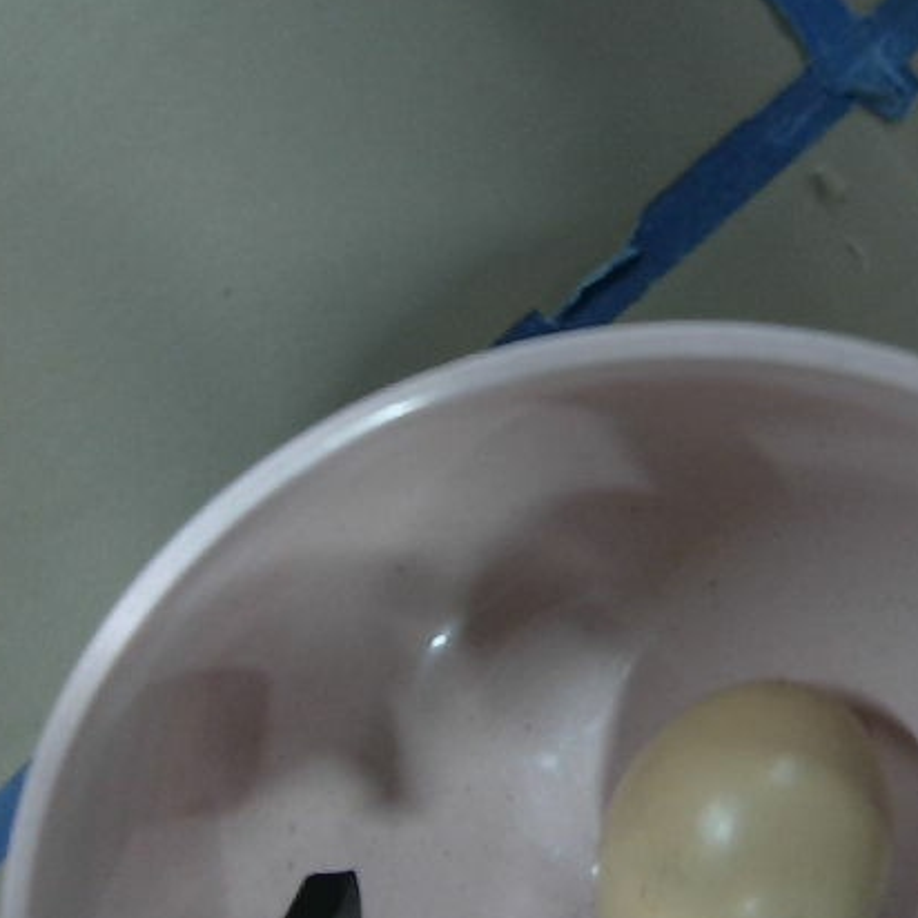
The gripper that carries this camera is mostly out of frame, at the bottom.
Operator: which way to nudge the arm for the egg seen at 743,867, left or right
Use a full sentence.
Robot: The egg seen at 743,867 is positioned to the gripper's right.
